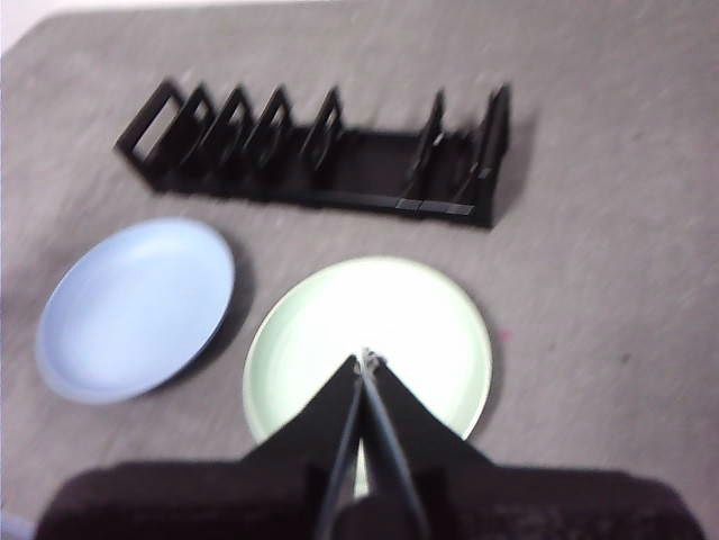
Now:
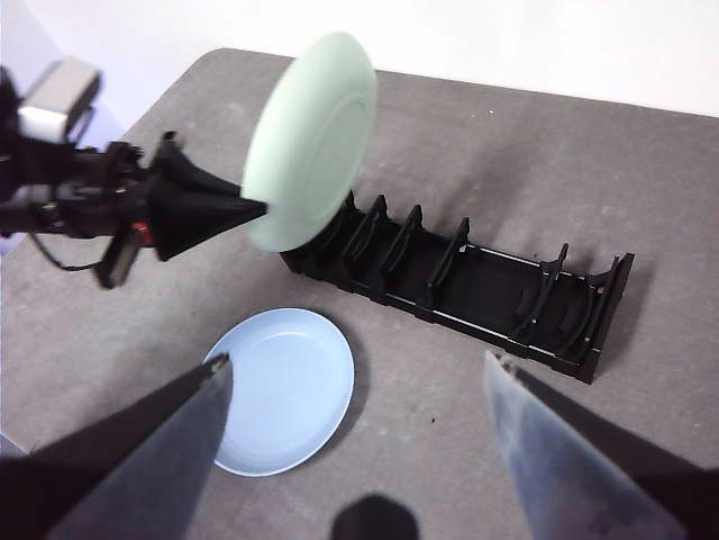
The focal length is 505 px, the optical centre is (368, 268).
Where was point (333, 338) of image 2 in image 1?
[206, 244]
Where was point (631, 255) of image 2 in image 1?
[507, 90]
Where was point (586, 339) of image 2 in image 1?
[474, 169]
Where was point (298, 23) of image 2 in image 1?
out of view
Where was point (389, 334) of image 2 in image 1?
[272, 232]
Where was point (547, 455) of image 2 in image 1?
on the gripper
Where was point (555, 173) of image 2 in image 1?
[427, 56]
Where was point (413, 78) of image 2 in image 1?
[273, 1]
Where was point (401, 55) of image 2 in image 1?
out of view
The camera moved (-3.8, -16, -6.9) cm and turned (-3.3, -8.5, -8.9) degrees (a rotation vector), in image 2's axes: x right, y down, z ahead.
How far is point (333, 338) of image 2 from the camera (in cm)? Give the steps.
Match in image 1: (206, 244)
Lens distortion: small
Without the rotation = (206, 244) rotated by (3.3, 8.5, 8.9) degrees = (292, 198)
Shift in y = 198 - 338 = -140 px
Pixels from centre = 198 - 268 = -70 px
Depth = (focal length * move down - pixels from centre * move ahead) / shift = (505 * (-16) - (-70) * (-6.9)) / (-140) = (-8080 - 483) / (-140) = -8563 / (-140) = 61.2 cm
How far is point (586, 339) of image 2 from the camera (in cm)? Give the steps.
Match in image 1: (474, 169)
Lens distortion: small
Without the rotation = (474, 169) rotated by (3.3, 8.5, 8.9) degrees = (575, 158)
Shift in y = 158 - 339 = -181 px
Pixels from centre = 158 - 268 = -110 px
Depth = (focal length * move down - pixels from centre * move ahead) / shift = (505 * (-16) - (-110) * (-6.9)) / (-181) = (-8080 - 759) / (-181) = -8839 / (-181) = 48.8 cm
